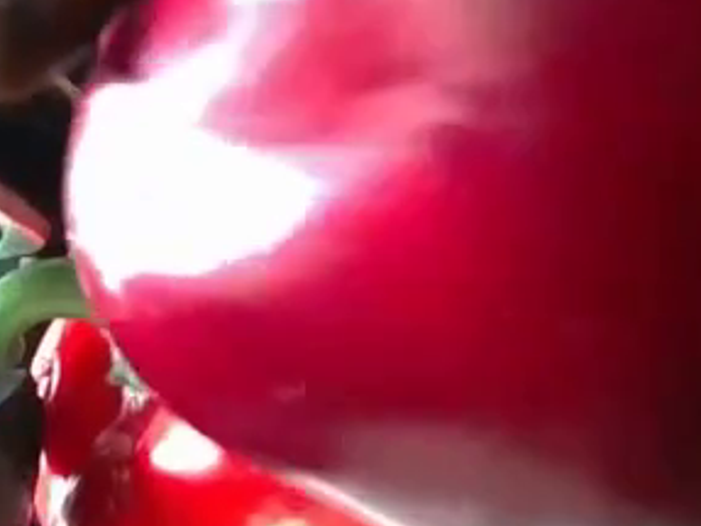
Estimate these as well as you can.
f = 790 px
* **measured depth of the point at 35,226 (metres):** 0.13
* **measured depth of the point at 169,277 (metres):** 0.06
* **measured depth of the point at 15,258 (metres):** 0.14
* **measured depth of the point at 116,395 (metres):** 0.10
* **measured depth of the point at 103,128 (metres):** 0.07
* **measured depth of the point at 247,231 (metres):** 0.06
